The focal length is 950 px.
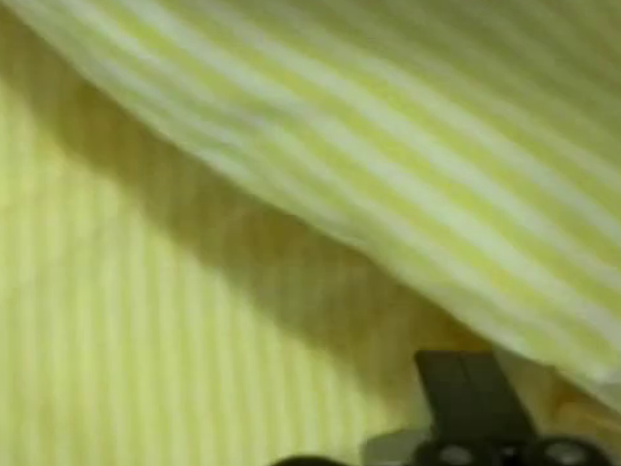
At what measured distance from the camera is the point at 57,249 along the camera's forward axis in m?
0.301

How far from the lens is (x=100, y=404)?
0.292 meters

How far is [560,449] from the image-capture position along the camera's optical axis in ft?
0.424

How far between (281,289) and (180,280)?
0.033 m

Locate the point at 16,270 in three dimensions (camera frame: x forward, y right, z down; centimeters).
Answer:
(29.5, -9.2, 1.2)

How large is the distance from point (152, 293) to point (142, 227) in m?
0.022

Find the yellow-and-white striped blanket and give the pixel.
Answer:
(361,111)

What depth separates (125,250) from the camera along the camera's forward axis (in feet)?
1.007

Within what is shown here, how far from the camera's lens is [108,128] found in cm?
31.3

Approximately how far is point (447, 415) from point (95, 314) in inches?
7.10

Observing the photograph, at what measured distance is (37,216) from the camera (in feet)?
0.993

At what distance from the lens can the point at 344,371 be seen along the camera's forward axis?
30.5 cm

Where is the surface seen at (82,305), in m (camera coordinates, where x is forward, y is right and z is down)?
(0.299, -0.072, 0.023)

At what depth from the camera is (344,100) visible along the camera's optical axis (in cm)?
21.9

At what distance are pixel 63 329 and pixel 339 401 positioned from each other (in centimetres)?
9.0
